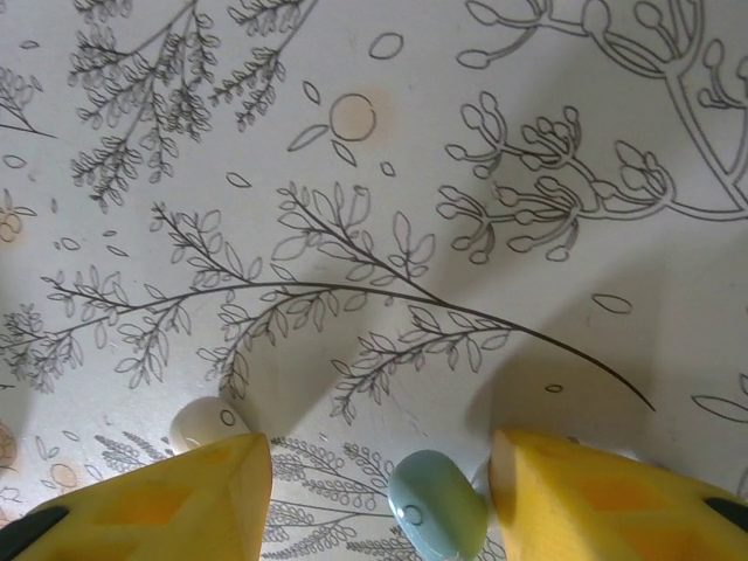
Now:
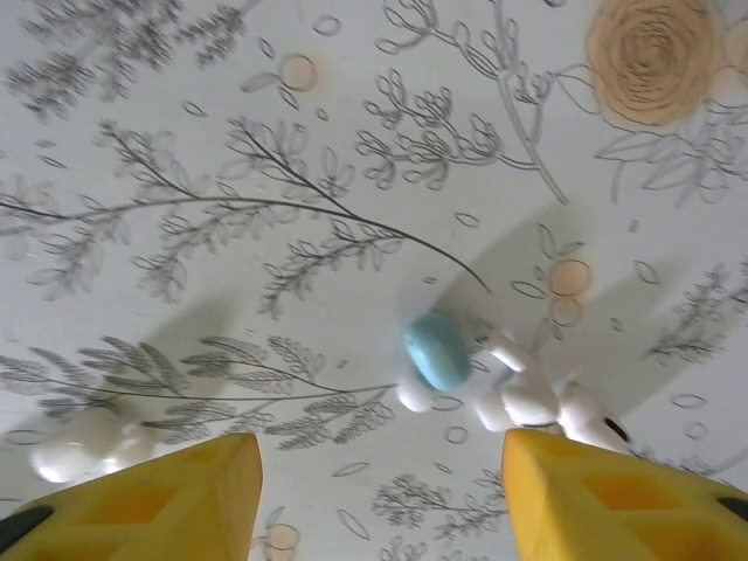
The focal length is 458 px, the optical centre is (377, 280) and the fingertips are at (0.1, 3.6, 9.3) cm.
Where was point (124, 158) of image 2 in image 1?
[177, 242]
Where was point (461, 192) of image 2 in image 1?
[600, 262]
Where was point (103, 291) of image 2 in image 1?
[173, 382]
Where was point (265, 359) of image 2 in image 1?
[341, 468]
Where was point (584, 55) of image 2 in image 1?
out of view
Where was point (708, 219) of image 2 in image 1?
out of view
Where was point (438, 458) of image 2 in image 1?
out of view
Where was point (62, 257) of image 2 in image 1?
[136, 346]
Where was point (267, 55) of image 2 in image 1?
[312, 101]
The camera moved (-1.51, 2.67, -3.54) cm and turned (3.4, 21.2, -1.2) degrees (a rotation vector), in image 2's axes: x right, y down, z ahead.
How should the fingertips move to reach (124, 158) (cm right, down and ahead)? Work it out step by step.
In image 1: (177, 242)
Lens distortion: small
With the camera's turn undone = (177, 242) rotated by (-3.4, -21.2, 1.2) degrees = (-75, 255)
Shift in x = -75 - 124 = -199 px
Pixels from centre = -75 - 377 = -452 px
Depth = (focal length · move right - pixels from centre · move ahead) / shift = (458 · (-1.51) - (-452) · (-3.54)) / (-199) = (-691.58 - 1600.08) / (-199) = -2291.66 / (-199) = 11.5 cm
Right of the camera = (x - centre x) · depth / focal length = (124 - 377) · 11.5 / 458 = -6.4 cm
Down from the camera = (y - centre y) · depth / focal length = (158 - 280) · 11.5 / 458 = -3.1 cm
From the fingertips = (right, down, depth) - fingertips = (-6.4, -3.1, 11.5) - (0.1, 3.6, 9.3) = (-6.5, -6.7, 2.2) cm
If I closed now, would that point be between the fingertips? no
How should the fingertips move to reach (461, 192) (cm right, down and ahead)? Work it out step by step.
In image 1: (600, 262)
Lens distortion: small
With the camera's turn undone = (600, 262) rotated by (-3.4, -21.2, 1.2) degrees = (415, 292)
Shift in y = 292 - 192 = 100 px
Pixels from centre = 292 - 280 = 12 px
Depth = (focal length · move down - pixels from centre · move ahead) / shift = (458 · 2.67 - 12 · (-3.54)) / 100 = (1222.86 - (-42.48)) / 100 = 1265.34 / 100 = 12.7 cm
Right of the camera = (x - centre x) · depth / focal length = (461 - 377) · 12.7 / 458 = 2.3 cm
Down from the camera = (y - centre y) · depth / focal length = (192 - 280) · 12.7 / 458 = -2.4 cm
From the fingertips = (right, down, depth) - fingertips = (2.3, -2.4, 12.7) - (0.1, 3.6, 9.3) = (2.2, -6.0, 3.4) cm
If I closed now, would that point be between the fingertips? no
